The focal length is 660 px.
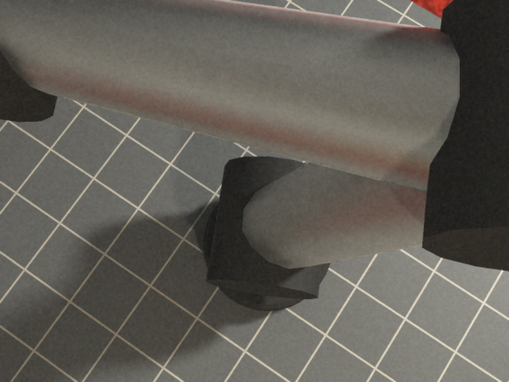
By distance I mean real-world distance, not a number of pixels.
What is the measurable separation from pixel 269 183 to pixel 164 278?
183 millimetres

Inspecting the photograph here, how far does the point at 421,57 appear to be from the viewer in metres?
0.269

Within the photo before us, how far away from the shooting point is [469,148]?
0.246 m

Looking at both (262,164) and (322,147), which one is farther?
(262,164)

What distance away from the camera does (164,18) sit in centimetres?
33.3

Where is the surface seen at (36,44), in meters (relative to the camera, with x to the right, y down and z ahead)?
(-0.122, -0.083, 0.372)

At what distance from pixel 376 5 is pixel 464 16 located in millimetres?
475

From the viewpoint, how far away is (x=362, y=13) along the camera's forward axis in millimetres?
718

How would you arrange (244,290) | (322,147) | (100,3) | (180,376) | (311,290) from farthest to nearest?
1. (180,376)
2. (244,290)
3. (311,290)
4. (100,3)
5. (322,147)

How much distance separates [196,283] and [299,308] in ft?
0.339

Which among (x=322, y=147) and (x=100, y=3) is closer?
(x=322, y=147)

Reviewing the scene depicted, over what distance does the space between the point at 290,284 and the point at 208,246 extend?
5.19 inches

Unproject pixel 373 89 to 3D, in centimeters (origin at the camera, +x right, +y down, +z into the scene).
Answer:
(4.9, -4.2, 27.4)

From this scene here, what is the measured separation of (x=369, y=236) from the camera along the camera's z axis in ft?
1.198

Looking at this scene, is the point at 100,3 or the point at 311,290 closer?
the point at 100,3

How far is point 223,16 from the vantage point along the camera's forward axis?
12.65 inches

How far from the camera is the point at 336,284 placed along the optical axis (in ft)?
2.119

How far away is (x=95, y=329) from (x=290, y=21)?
0.424 m

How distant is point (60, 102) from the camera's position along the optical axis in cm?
69.0

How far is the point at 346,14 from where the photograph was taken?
717 millimetres

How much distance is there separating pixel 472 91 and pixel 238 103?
0.108m

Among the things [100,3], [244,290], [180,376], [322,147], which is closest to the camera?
[322,147]

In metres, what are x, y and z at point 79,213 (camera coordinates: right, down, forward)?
(-0.175, 0.023, 0.661)
